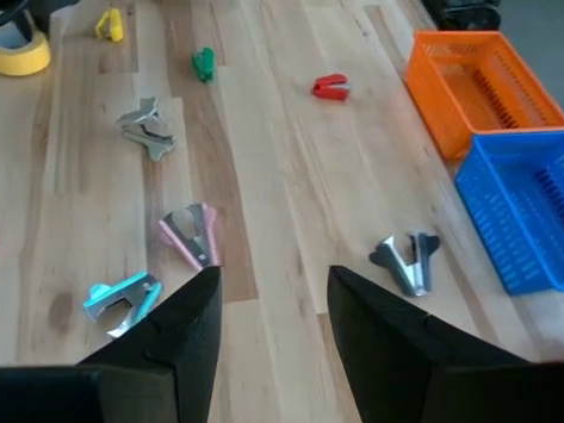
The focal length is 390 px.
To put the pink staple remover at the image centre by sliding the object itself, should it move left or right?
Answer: right
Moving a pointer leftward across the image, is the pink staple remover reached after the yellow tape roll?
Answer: no
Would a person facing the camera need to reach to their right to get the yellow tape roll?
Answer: yes
